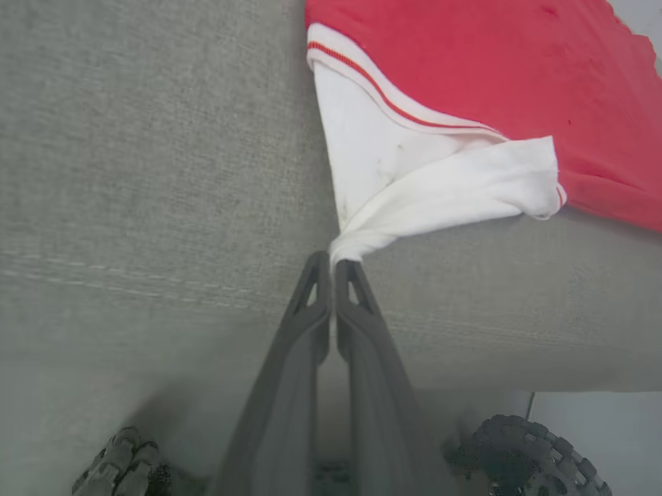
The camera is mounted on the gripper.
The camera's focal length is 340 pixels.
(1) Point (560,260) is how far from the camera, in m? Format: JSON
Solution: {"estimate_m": 0.220}
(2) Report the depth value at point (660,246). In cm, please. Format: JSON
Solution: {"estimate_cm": 27.2}
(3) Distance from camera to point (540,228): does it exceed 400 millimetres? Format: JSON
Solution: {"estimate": false}
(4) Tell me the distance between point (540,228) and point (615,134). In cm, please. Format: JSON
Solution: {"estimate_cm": 11.7}
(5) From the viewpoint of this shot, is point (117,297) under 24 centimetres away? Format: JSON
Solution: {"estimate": true}
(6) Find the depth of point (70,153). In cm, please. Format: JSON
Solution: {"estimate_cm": 11.9}
